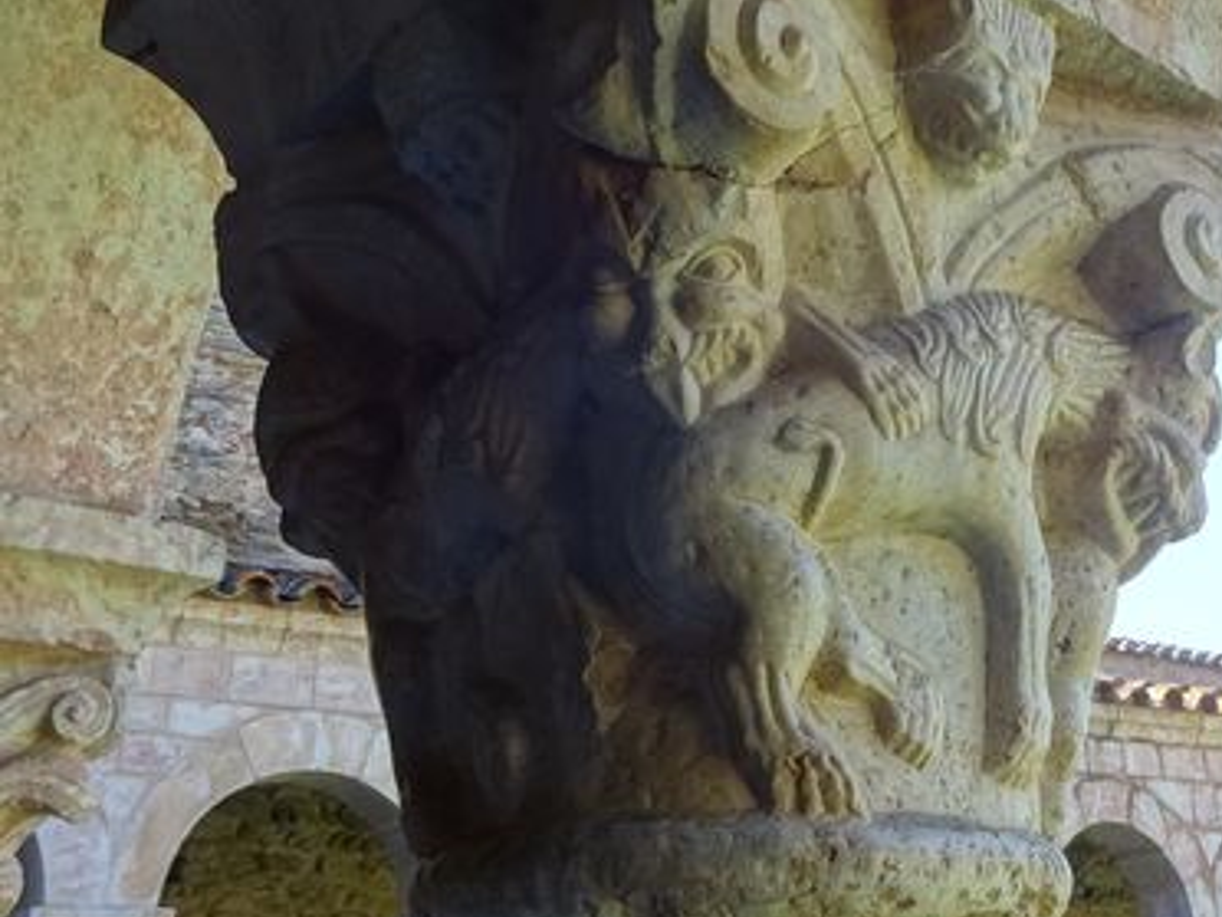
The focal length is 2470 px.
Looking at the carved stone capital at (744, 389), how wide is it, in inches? Somewhere near 20.5 in.
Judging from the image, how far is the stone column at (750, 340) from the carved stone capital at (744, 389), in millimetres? Best guess: 26 mm.
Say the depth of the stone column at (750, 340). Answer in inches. Somewhere near 50.0 in.
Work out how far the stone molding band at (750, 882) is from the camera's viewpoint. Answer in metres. It's roughly 1.211 m from the lens.
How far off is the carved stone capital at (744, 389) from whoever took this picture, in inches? Around 50.0 in.
